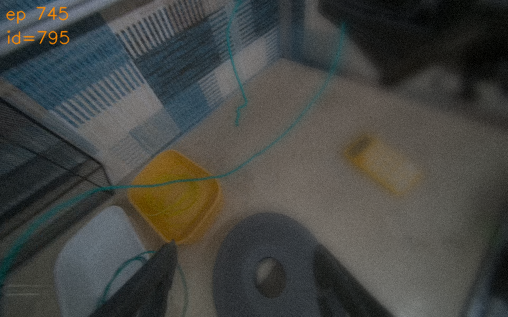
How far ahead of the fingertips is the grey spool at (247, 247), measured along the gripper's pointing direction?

159 mm.

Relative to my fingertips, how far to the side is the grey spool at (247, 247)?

Right 10 mm.

